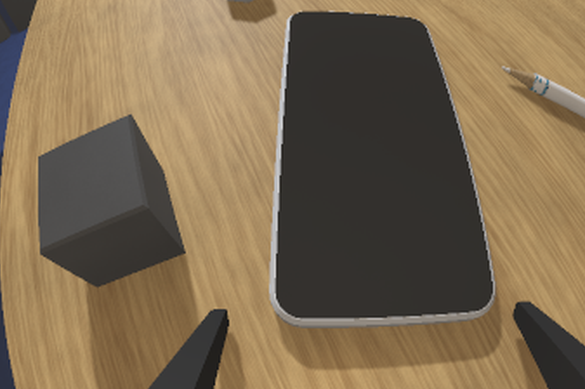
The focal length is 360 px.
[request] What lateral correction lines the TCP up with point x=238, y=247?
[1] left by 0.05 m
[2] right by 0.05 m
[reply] 1
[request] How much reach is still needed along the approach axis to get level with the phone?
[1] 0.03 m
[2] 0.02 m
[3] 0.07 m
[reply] 1
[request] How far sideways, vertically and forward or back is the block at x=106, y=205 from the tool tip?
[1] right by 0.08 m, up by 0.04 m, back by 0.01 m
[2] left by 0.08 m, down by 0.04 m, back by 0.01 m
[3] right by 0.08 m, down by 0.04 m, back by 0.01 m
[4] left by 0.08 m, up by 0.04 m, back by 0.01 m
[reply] 4
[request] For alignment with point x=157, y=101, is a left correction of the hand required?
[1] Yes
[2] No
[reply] 1
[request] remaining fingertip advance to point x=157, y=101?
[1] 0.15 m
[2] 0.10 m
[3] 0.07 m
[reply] 3
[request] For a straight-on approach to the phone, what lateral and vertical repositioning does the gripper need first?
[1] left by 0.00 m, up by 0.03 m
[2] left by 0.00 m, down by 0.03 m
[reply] 1
